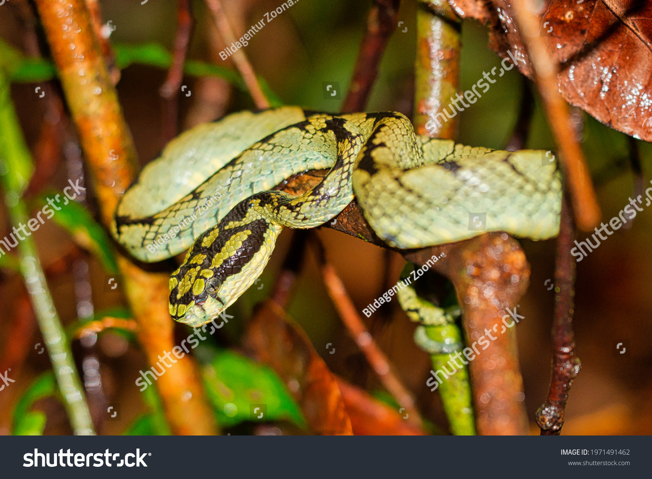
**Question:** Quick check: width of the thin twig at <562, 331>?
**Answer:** 0.8cm.

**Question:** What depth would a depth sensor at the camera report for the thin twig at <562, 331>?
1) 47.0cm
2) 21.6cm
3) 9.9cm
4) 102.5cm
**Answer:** 2)

